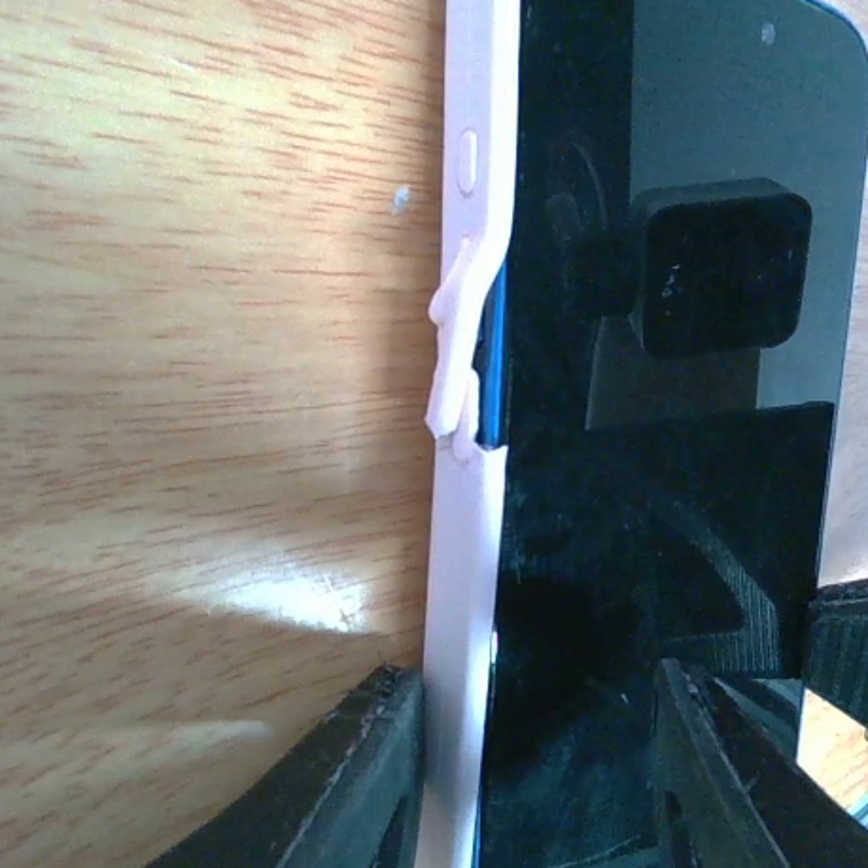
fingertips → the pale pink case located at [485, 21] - 81 mm
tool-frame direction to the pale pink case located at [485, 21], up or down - up
